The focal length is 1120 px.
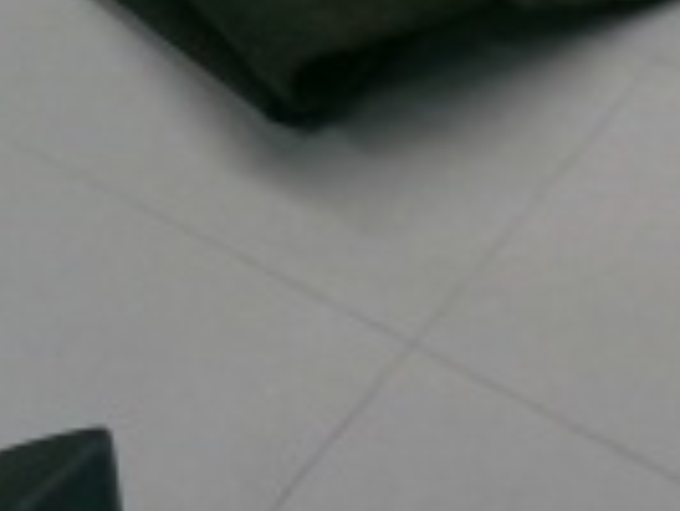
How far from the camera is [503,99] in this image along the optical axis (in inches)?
9.42

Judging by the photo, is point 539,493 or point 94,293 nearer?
point 539,493

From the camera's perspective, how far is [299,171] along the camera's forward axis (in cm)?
23.2

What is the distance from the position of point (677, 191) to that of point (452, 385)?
0.208 feet

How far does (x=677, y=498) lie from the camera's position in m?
0.172

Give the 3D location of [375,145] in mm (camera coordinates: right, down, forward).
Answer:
(8, -22, 234)

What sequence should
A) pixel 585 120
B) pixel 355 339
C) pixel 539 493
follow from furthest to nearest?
pixel 585 120 > pixel 355 339 > pixel 539 493

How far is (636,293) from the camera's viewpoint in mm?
201

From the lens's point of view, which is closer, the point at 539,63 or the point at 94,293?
the point at 94,293

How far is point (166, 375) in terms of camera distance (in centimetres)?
20.3

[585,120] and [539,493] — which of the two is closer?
[539,493]

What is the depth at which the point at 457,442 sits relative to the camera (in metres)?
0.185

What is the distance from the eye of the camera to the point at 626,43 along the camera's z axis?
24.7cm

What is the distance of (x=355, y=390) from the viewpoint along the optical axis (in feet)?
0.639

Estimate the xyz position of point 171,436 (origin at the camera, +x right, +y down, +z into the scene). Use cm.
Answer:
(-2.7, 3.1, 19.4)

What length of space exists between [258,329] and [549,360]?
5.3cm

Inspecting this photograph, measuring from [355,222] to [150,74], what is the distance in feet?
0.210

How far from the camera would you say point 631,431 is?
0.182 meters

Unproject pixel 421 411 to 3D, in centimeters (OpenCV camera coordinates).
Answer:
(1.4, 2.7, 19.0)

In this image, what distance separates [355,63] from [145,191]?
0.050m

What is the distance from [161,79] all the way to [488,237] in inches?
3.31

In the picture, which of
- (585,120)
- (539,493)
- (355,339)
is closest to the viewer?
(539,493)

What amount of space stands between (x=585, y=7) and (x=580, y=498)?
0.356 ft
